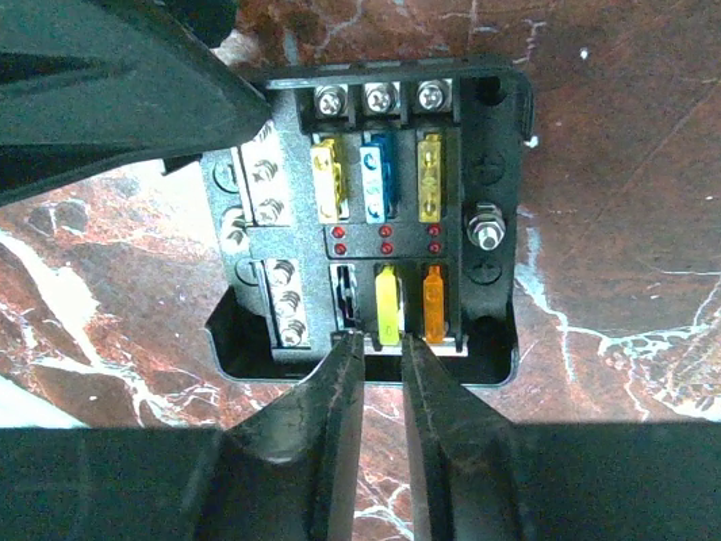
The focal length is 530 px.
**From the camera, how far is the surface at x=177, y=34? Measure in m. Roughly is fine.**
It's about 0.09 m away.

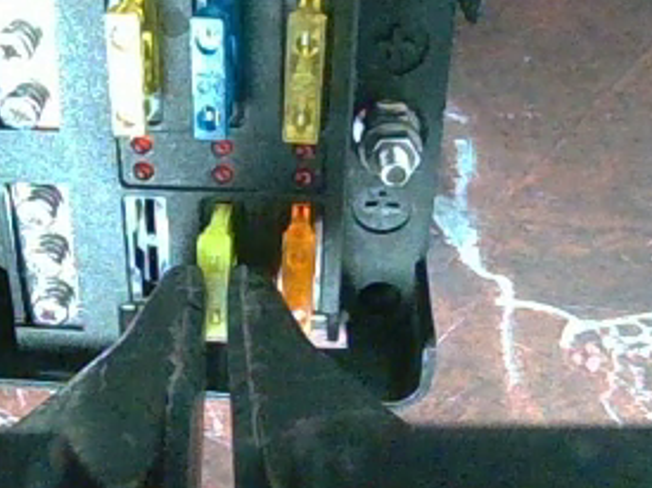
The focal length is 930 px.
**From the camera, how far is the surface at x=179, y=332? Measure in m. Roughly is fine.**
It's about 0.11 m away.

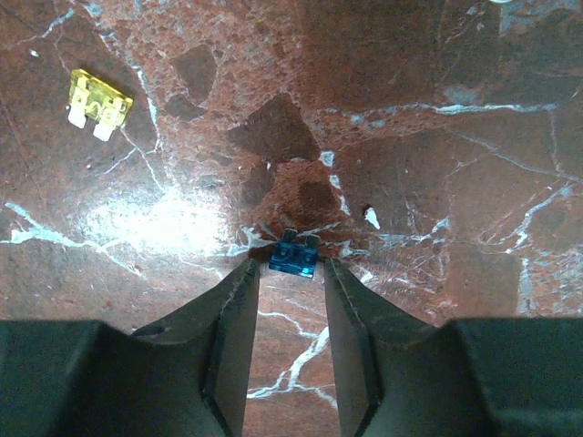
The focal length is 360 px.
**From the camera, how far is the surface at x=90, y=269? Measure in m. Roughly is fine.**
It's about 0.15 m away.

